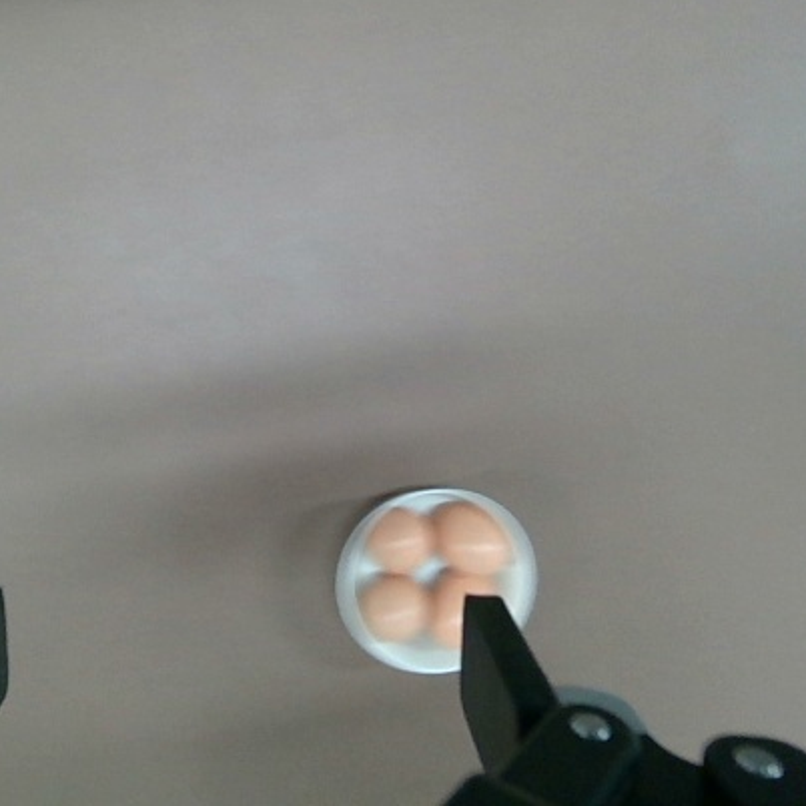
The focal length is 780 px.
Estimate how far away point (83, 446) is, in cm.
52.1
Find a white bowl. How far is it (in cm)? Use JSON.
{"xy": [428, 656], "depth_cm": 49.7}
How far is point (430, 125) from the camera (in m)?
0.523
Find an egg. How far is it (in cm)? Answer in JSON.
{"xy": [476, 546], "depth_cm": 48.5}
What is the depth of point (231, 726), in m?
0.533
